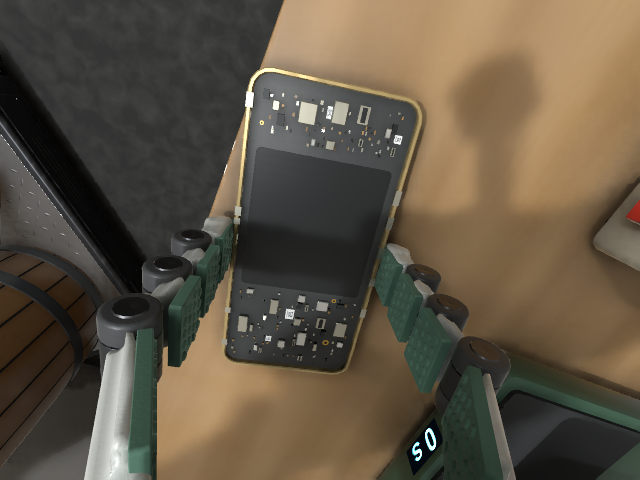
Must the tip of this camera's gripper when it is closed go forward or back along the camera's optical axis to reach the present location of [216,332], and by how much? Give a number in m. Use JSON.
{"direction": "forward", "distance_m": 0.041}

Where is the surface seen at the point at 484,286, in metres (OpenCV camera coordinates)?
(0.094, 0.026, 0.187)

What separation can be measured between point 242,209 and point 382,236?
0.07 m

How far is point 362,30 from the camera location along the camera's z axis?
0.439ft

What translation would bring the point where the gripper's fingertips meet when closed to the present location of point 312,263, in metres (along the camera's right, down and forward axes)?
(0.002, 0.000, 0.014)

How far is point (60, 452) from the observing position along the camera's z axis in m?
0.92

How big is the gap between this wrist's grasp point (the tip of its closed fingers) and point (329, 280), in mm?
22

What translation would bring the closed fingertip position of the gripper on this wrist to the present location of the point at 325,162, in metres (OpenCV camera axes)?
(0.008, -0.046, -0.006)

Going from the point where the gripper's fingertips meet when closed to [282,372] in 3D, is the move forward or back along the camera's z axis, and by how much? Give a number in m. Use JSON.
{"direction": "forward", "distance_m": 0.056}

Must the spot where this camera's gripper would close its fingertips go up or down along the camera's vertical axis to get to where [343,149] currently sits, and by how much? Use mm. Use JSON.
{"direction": "up", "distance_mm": 51}

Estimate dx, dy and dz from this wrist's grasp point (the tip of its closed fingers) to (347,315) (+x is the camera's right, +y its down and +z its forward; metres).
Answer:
(0.020, 0.029, 0.027)

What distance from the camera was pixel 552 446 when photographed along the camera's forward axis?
0.20m

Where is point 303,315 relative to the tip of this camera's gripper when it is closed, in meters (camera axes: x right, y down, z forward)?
(-0.003, 0.028, 0.026)

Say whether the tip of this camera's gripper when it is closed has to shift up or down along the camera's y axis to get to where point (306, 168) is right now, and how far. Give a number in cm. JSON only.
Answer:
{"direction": "up", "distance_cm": 4.3}

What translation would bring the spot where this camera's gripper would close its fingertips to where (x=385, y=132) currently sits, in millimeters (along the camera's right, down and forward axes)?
(33, -57, -11)

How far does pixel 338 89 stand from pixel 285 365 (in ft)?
0.48

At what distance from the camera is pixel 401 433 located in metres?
0.23

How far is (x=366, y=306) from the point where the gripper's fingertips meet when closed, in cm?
4.4

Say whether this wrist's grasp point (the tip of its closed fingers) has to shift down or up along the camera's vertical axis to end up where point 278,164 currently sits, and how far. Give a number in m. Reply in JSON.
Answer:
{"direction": "up", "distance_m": 0.045}

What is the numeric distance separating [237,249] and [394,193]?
78mm
